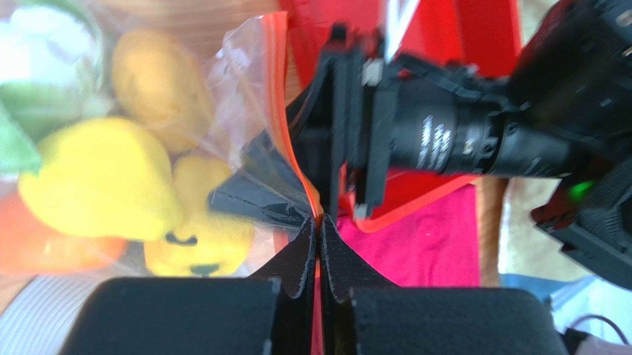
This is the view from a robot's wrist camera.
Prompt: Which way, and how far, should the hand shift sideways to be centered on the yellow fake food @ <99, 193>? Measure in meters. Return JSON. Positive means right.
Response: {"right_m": -0.146}

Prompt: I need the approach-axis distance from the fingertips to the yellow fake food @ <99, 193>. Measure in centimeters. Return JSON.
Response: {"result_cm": 4.7}

